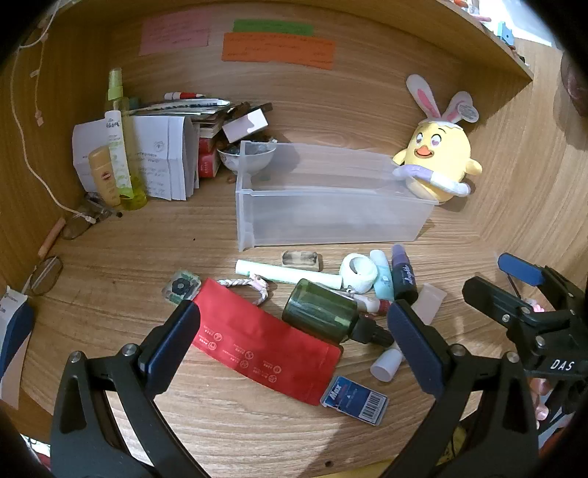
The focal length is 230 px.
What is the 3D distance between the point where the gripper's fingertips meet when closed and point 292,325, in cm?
5.5

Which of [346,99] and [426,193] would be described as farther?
[346,99]

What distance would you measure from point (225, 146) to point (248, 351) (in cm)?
34.0

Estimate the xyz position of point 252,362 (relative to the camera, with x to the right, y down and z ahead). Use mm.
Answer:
(-30, 91, 145)

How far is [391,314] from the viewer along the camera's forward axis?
0.099 meters

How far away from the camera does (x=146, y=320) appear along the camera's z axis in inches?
6.77

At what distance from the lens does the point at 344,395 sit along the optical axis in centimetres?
13.5

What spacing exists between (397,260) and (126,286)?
12.09 inches

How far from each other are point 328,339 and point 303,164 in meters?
0.287

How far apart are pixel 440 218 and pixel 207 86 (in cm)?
52.9

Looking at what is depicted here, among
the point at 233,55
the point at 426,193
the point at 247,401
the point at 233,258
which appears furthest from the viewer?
the point at 233,55

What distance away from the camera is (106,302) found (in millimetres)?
173

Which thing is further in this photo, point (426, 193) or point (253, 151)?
point (253, 151)

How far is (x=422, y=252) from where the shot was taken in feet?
0.962

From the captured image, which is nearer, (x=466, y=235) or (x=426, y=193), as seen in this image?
(x=426, y=193)

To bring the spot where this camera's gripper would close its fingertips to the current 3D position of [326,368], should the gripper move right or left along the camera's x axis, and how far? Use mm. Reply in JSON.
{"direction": "right", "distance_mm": 25}

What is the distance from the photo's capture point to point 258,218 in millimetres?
238

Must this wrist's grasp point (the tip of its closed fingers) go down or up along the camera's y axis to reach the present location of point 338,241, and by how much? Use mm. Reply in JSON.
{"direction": "up", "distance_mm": 31}

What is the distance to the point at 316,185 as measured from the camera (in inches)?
15.62

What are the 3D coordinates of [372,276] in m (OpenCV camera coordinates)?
(0.079, 0.039, 0.215)

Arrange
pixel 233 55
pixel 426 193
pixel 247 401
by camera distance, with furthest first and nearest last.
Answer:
pixel 233 55, pixel 426 193, pixel 247 401

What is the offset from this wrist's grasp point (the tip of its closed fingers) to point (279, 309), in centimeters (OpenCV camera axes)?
(-1.3, 3.2, 7.5)

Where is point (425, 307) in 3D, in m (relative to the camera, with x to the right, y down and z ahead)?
(0.140, 0.074, 0.203)

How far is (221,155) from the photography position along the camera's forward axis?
370 millimetres

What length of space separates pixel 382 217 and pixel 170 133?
308mm

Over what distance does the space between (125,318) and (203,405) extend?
0.116m

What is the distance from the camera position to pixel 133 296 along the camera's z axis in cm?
18.7
